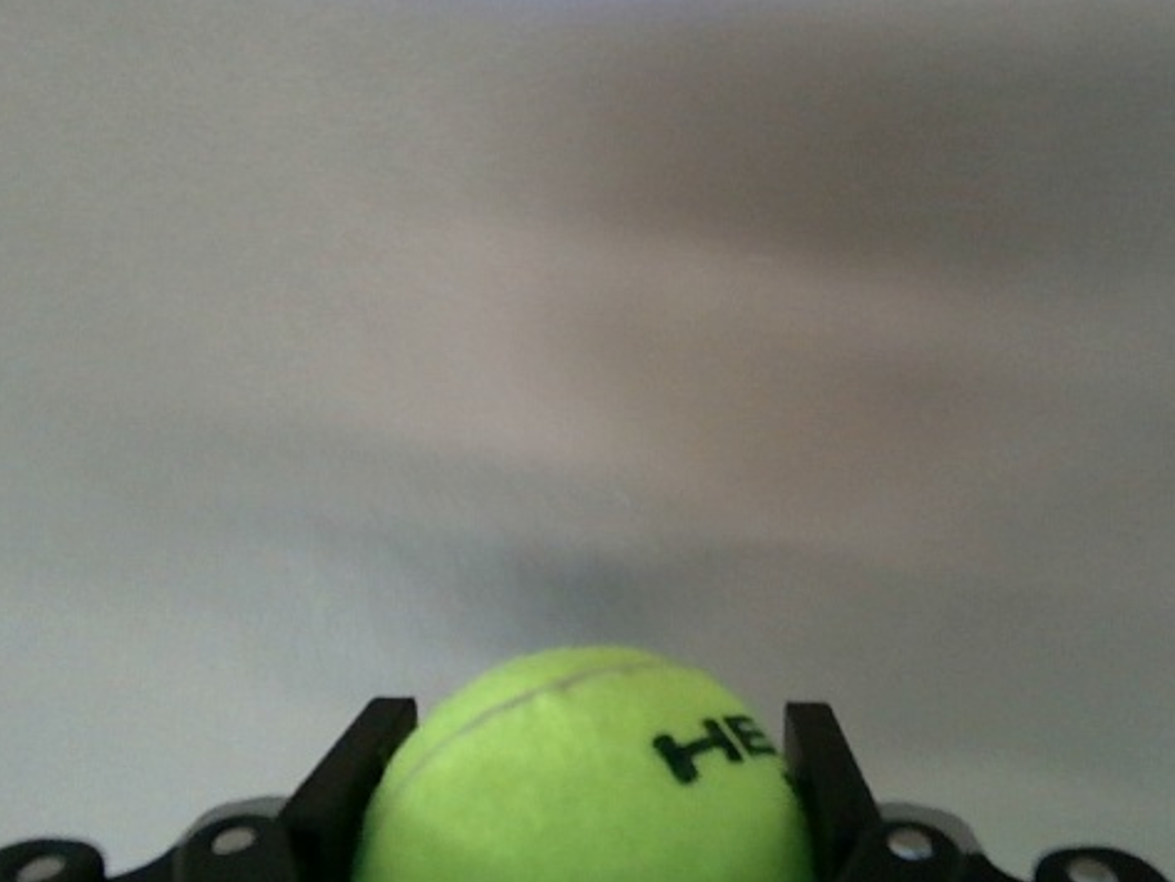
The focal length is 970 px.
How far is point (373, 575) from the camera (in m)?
0.223
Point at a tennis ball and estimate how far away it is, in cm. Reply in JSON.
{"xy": [589, 818], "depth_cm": 12.1}
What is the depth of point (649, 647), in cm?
21.9
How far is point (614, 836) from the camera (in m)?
0.120
